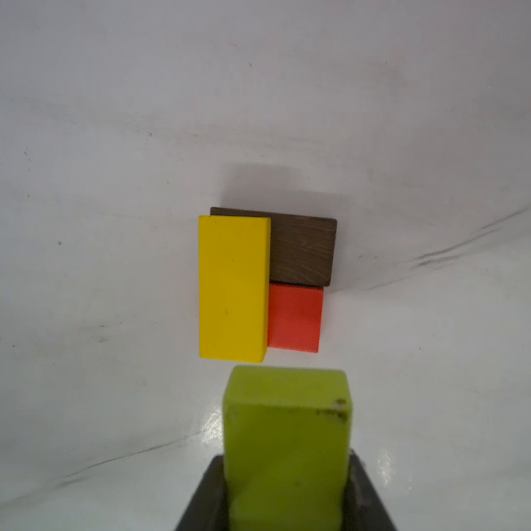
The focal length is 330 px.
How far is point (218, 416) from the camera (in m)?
0.191
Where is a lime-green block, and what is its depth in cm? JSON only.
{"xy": [286, 466], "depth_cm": 7.8}
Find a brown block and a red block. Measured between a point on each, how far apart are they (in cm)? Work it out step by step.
Brown block: pixel (304, 250), depth ≈ 15.5 cm
Red block: pixel (294, 318), depth ≈ 16.1 cm
Difference across the image ≈ 3.0 cm
Depth difference = 16.1 - 15.5 = 0.6 cm
Straight-line distance = √(difference across the image² + depth difference²) = √(3.0² + 0.6²) = 3.1 cm
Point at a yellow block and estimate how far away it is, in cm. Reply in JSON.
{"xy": [231, 287], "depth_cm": 14.7}
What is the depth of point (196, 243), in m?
0.176
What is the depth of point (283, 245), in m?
0.156
